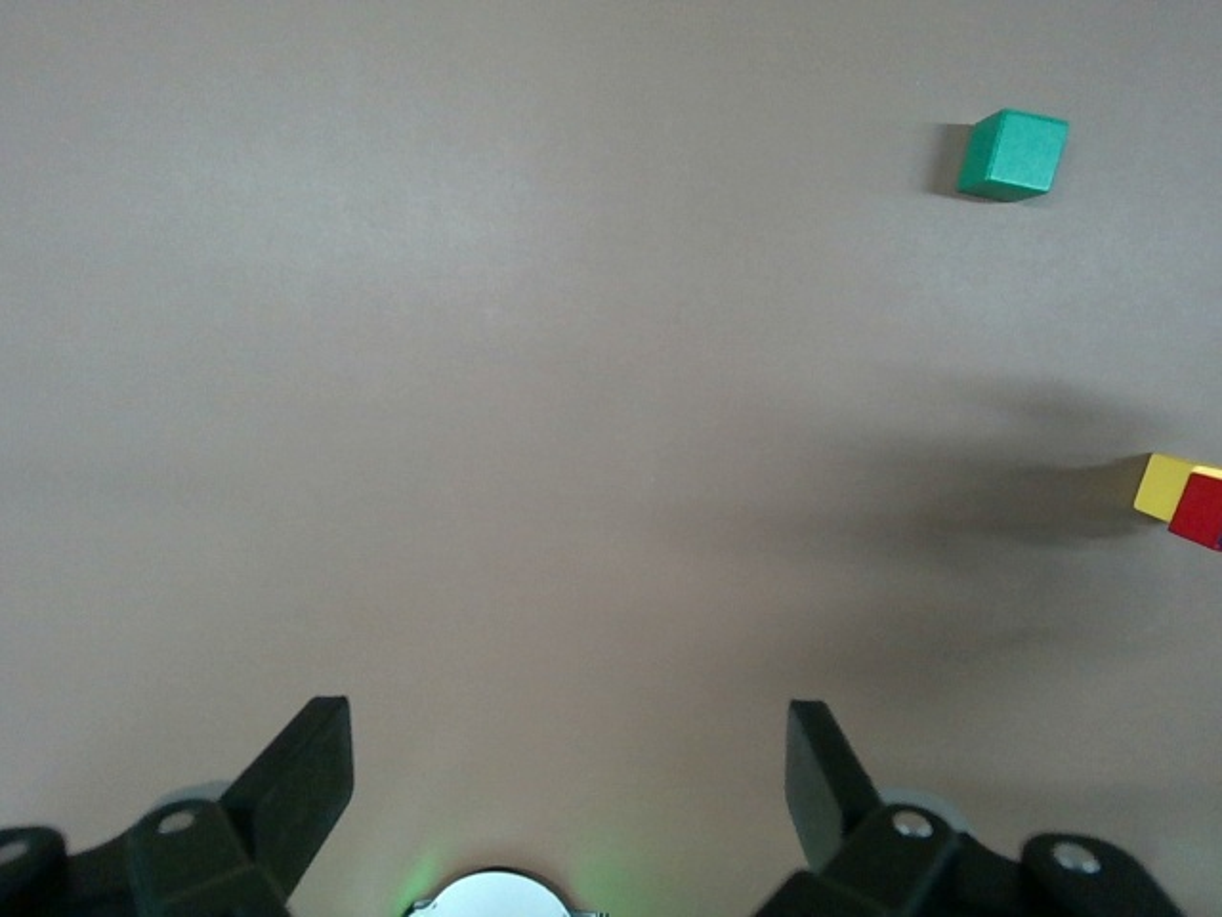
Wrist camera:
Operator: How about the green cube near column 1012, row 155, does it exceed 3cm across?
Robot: Yes
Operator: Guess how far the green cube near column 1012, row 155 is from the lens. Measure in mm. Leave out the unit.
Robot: 525
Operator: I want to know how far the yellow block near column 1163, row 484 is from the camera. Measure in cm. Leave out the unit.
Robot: 59.9
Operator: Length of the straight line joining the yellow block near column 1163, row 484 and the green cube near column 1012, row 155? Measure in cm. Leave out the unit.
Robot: 29.7
